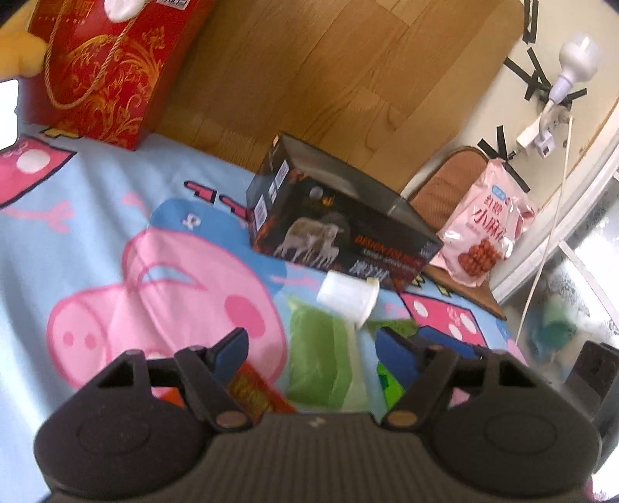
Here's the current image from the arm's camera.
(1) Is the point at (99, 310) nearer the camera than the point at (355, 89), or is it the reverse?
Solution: the point at (99, 310)
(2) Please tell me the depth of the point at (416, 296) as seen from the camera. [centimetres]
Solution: 37.5 cm
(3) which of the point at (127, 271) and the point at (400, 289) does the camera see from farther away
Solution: the point at (400, 289)
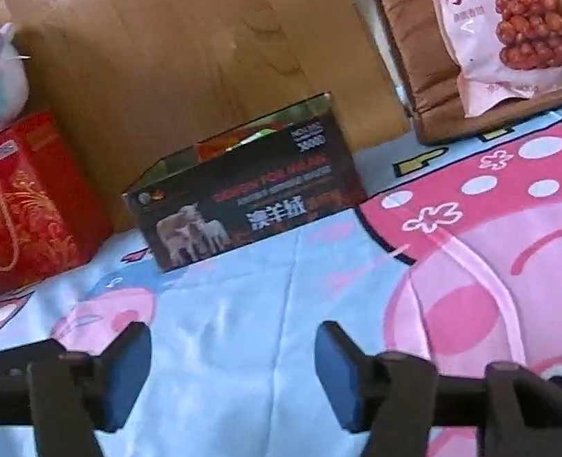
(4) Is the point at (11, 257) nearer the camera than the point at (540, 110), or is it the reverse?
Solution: the point at (540, 110)
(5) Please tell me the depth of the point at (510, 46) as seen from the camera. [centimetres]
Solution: 45.4 cm
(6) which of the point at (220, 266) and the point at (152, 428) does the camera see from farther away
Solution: the point at (220, 266)
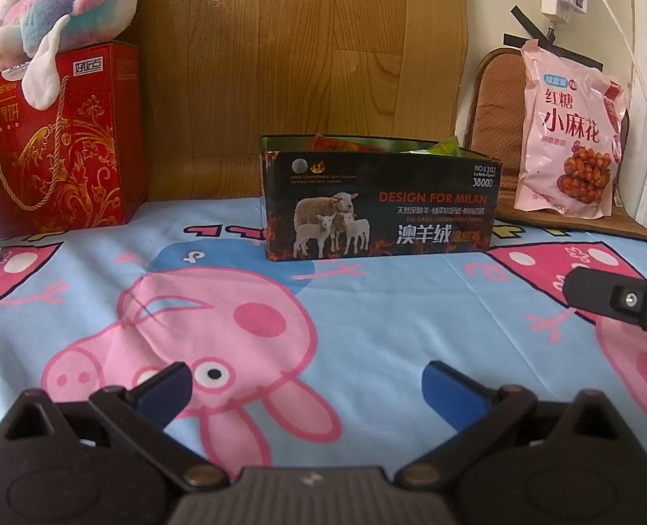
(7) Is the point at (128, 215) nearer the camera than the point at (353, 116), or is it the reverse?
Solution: the point at (128, 215)
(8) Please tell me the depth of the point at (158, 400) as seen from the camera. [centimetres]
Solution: 10.2 cm
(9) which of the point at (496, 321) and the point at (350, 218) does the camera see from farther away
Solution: the point at (350, 218)
